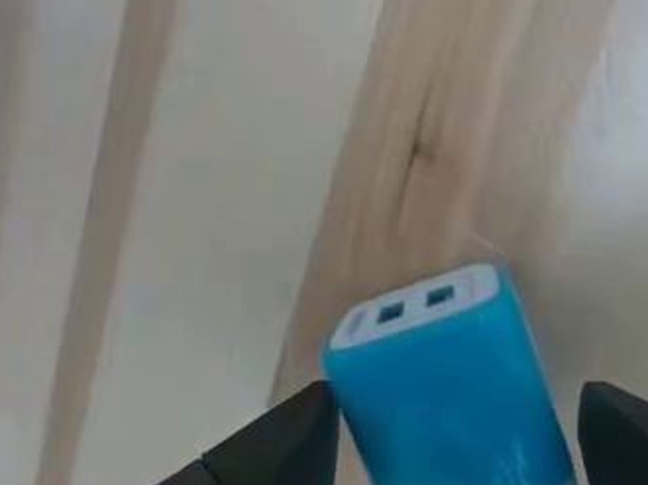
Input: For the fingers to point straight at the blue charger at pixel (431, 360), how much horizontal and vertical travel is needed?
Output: 0.2 inches left, 0.5 inches up.
